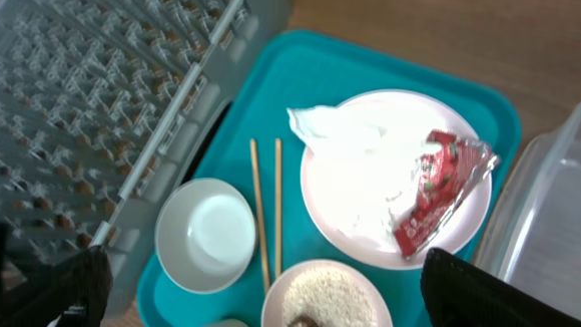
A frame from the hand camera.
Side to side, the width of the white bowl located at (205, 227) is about 0.11 m.
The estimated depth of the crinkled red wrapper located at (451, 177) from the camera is 0.31 m.
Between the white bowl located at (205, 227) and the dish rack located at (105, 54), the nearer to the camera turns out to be the white bowl.
